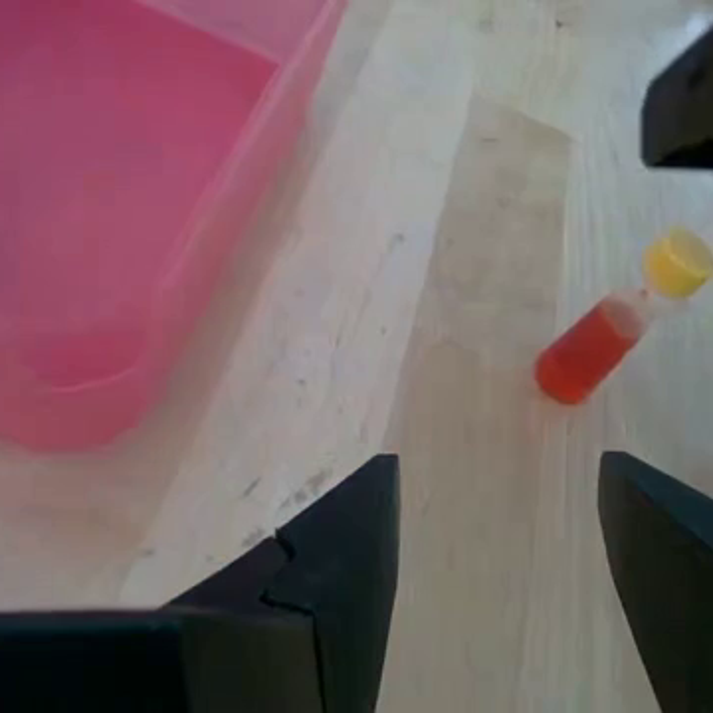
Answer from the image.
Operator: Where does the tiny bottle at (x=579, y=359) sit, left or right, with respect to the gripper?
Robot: right
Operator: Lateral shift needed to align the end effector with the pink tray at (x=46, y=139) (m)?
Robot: 0.125 to the left
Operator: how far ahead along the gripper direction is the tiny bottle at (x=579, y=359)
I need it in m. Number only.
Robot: 0.086
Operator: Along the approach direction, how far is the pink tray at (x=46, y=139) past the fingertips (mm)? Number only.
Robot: 100
